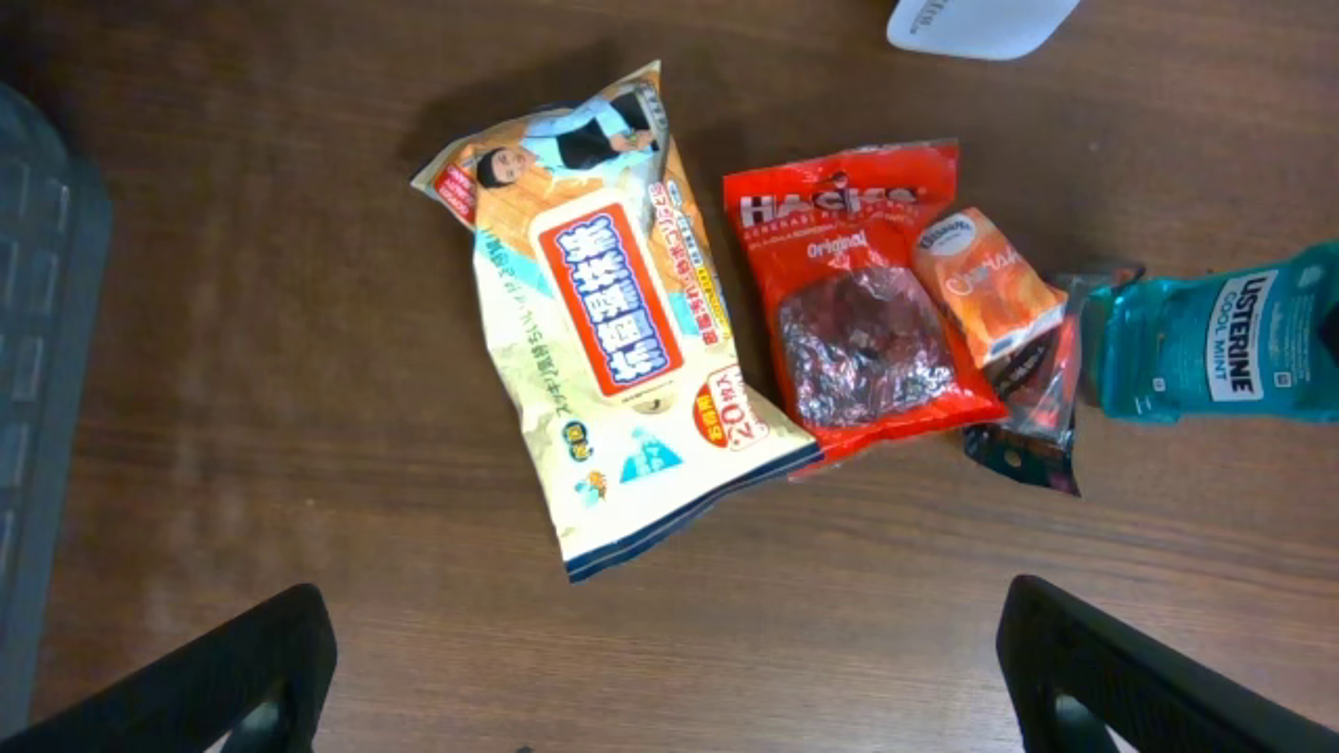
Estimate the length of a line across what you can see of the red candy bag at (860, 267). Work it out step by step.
Actual size ≈ 14.2 cm
Opposite edges: (837, 155), (895, 438)
Size in the image = √((895 - 837)² + (438 - 155)²) = 289 px
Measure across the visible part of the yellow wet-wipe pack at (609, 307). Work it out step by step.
Actual size ≈ 20.4 cm
Opposite edges: (529, 115), (695, 515)
Size in the image = √((695 - 529)² + (515 - 115)²) = 433 px
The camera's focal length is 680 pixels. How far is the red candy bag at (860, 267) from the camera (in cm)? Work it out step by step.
Depth = focal length × actual size / size in the image = 680 × 14.2 / 289 = 33.4 cm
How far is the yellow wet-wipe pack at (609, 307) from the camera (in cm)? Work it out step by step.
Depth = focal length × actual size / size in the image = 680 × 20.4 / 433 = 32.0 cm
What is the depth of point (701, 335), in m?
0.328
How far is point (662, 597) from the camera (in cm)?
34.9
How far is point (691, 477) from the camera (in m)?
0.332
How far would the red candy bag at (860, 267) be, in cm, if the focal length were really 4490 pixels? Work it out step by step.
Depth = focal length × actual size / size in the image = 4490 × 14.2 / 289 = 220.6 cm
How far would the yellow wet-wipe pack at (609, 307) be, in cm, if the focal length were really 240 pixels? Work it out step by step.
Depth = focal length × actual size / size in the image = 240 × 20.4 / 433 = 11.3 cm
